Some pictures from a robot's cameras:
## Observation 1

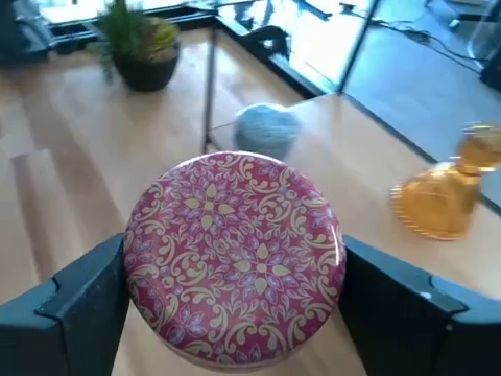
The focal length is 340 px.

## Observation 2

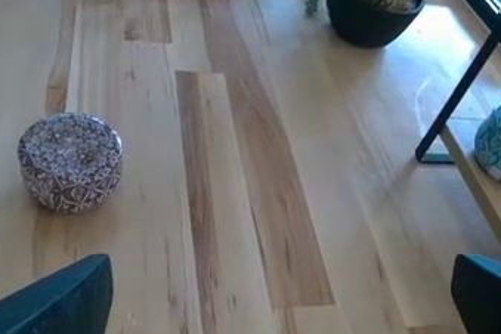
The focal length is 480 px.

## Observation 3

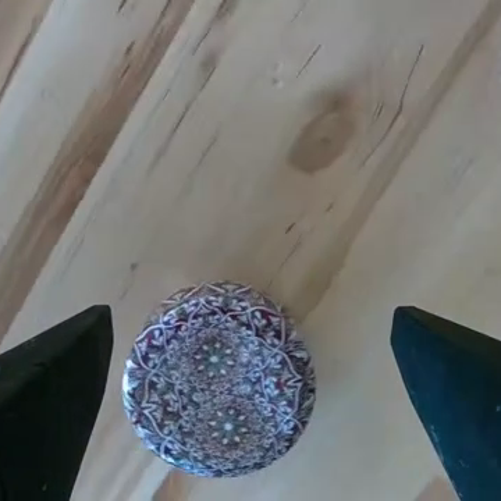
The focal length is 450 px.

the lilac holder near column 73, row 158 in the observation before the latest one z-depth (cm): 29.2
